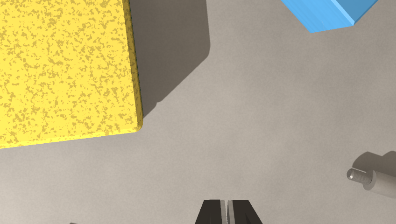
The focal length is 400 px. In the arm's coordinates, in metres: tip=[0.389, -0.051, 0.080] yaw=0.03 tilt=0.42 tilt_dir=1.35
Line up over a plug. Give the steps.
Plug: at (374, 181)
Where the gripper would land: (199, 158)
Gap right in the picture ≈ 0.081 m
Gap up in the picture ≈ -0.010 m
Picture right, in the arm's axes = (cos(yaw), sin(yaw)) = (cos(0.03), sin(0.03)) = (1.000, 0.030)
Picture up, in the arm's axes = (-sin(yaw), cos(yaw)) = (-0.030, 1.000)
Move = gap right · picture right + gap up · picture up = 0.081 · (1.000, 0.030) + (-0.010) · (-0.030, 1.000) = (0.081, -0.008) m
Goal = tip + move = (0.389, -0.051) + (0.081, -0.008) = (0.470, -0.059) m
Length of the move = √(0.081² + (-0.008)²) = 0.081 m
Lined up already (within 0.02 m)? 0.081 ≥ 0.02, so no
